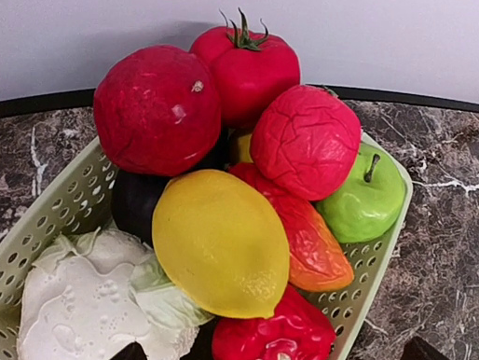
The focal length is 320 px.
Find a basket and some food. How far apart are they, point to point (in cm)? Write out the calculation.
Basket: pixel (73, 205), depth: about 18.8 cm
Food: pixel (305, 145), depth: about 17.1 cm
Difference across the image: about 15.5 cm
Depth difference = 18.8 - 17.1 = 1.7 cm
Straight-line distance = sqrt(difference across the image^2 + depth difference^2) = sqrt(15.5^2 + 1.7^2) = 15.6 cm
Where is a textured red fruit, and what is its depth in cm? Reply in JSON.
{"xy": [157, 104], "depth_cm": 13.7}
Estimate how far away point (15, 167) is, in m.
0.22
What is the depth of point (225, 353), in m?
0.17
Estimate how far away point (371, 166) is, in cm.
22.1
